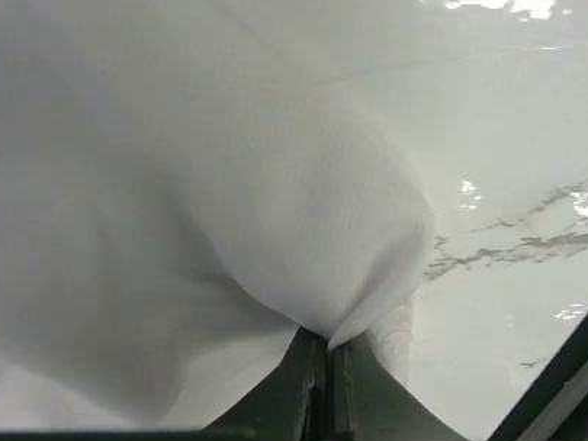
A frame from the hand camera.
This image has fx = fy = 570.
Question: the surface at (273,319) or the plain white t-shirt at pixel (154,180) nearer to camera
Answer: The plain white t-shirt at pixel (154,180)

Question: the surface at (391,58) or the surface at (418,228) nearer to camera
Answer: The surface at (391,58)

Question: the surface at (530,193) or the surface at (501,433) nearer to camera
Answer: The surface at (530,193)

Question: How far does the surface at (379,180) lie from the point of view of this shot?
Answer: 11.8 cm

